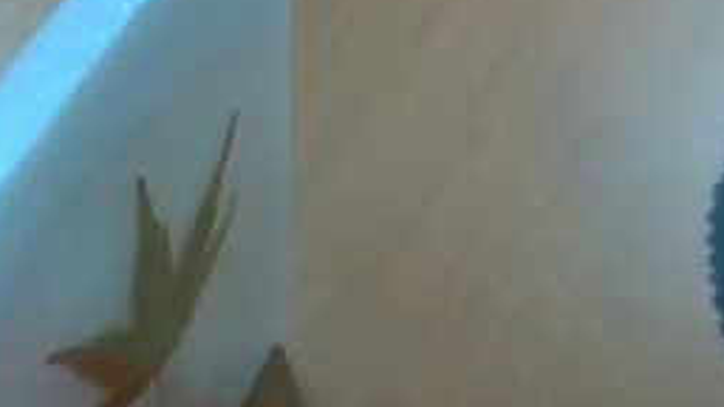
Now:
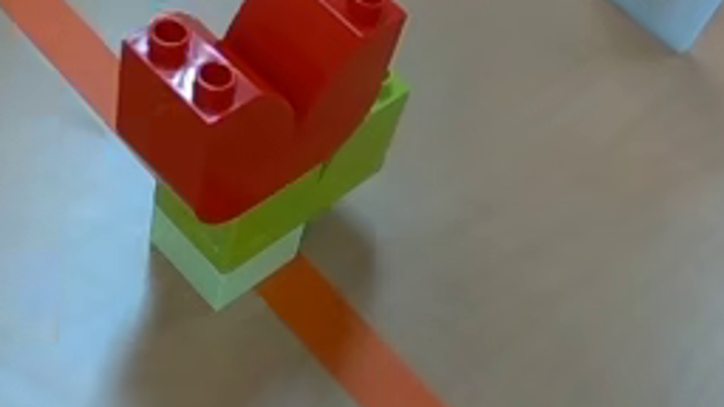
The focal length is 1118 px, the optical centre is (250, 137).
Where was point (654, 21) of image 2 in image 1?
out of view
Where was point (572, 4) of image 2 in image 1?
out of view
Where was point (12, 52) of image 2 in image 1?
out of view
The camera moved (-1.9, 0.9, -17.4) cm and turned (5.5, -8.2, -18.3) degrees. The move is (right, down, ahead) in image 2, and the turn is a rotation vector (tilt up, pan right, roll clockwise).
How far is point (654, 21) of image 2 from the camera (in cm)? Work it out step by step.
Same point in image 1: out of view, so can't triangulate
Depth by eye ~ 40.9 cm
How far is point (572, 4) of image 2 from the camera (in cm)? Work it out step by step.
Same point in image 1: out of view, so can't triangulate
Depth by eye ~ 41.4 cm
